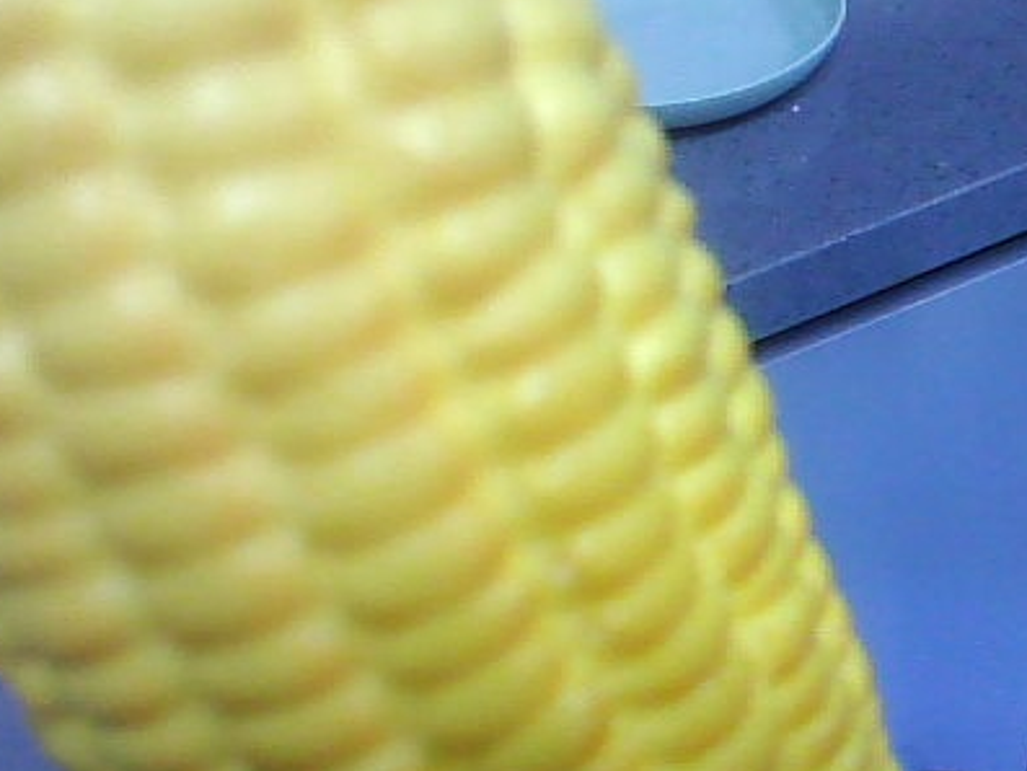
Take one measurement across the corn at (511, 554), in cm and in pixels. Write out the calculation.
Real size: about 4.7 cm
Edge pixels: (40, 727), (781, 456)
Size in the image = sqrt((781 - 40)^2 + (727 - 456)^2) = 789 px
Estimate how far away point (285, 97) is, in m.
0.061
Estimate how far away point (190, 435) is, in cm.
6.3
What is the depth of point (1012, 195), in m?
0.634
